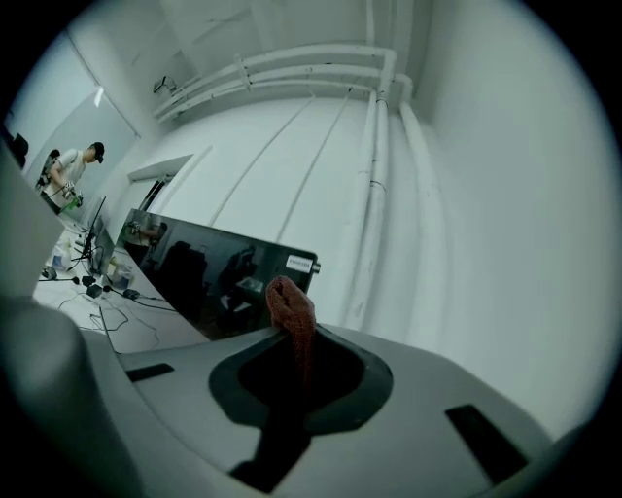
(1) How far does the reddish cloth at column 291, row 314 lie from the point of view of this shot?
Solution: ~95 millimeters
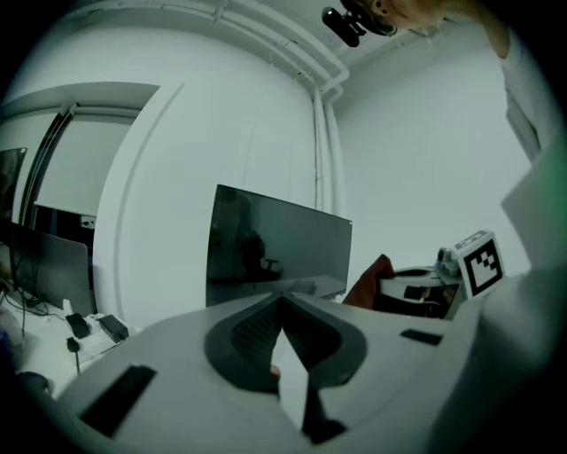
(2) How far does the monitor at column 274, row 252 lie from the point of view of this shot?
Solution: ~397 millimeters
